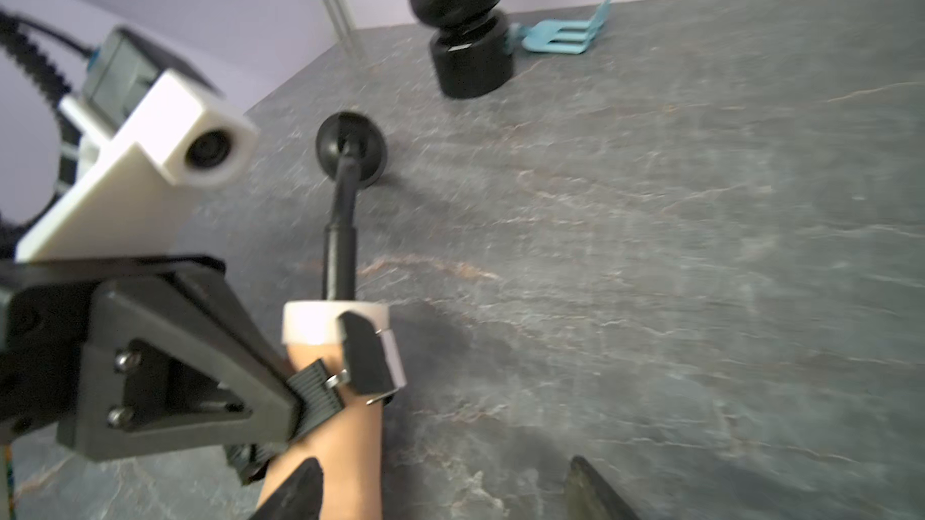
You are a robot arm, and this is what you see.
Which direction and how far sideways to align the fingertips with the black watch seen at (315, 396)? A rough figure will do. left: 5 cm
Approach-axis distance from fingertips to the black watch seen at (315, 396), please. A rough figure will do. 4 cm
